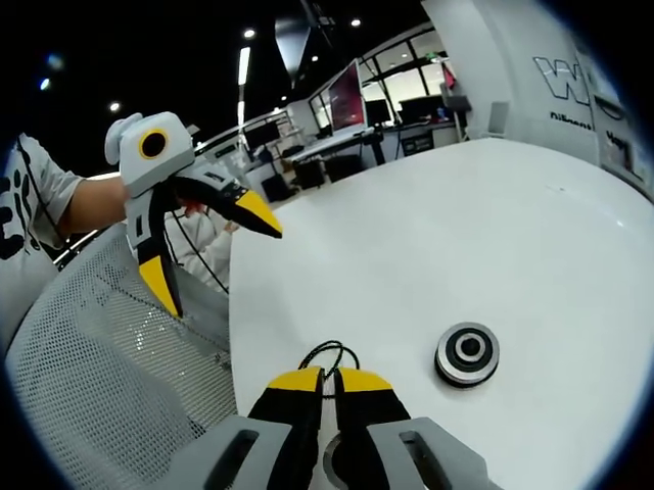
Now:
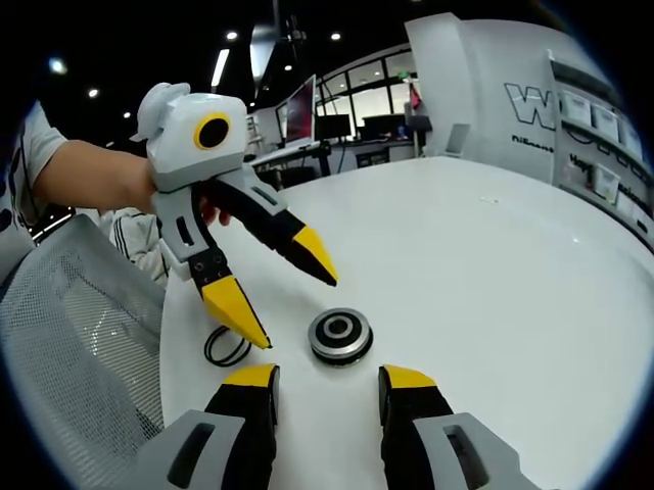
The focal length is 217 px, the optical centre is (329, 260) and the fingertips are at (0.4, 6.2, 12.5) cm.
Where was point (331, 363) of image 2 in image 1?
[456, 386]
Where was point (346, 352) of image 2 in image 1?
[475, 377]
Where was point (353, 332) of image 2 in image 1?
[484, 355]
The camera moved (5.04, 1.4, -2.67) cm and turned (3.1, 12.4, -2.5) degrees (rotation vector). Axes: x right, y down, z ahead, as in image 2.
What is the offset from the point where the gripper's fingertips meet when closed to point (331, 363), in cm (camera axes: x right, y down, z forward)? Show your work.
Match in image 1: (456, 386)
Lens distortion: too large to triangulate
Depth by eye ≈ 13.2 cm
Right of the camera ≈ 0.2 cm
Down from the camera ≈ 6.9 cm
From the fingertips = (right, down, depth) - fingertips = (0.2, 6.9, 13.2) - (0.4, 6.2, 12.5) = (-0.2, 0.7, 0.7) cm
Would the fingertips close on that exact spot? maybe
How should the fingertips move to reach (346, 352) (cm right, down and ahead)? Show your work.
Match in image 1: (475, 377)
Lens distortion: too large to triangulate
Depth by eye ≈ 12.4 cm
Right of the camera ≈ 1.1 cm
Down from the camera ≈ 5.6 cm
From the fingertips = (right, down, depth) - fingertips = (1.1, 5.6, 12.4) - (0.4, 6.2, 12.5) = (0.7, -0.6, -0.1) cm
Would the fingertips close on that exact spot? yes
